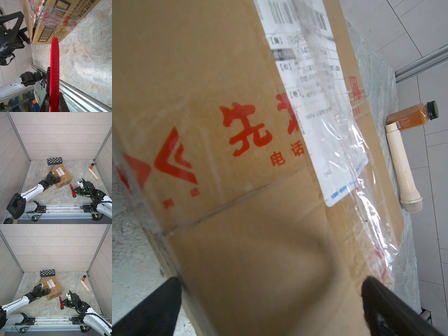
how far till the fingertips are even with the box at x=214, y=131
In inches, please. Number only. 0.6
wrist view, how much up or down to line the jaws with the box at x=214, y=131, in inches? Number only. Positive means up. +2.7
left/right distance from the fingertips to the box at x=214, y=131
In inches, please. Number only. Count right as positive. -0.9
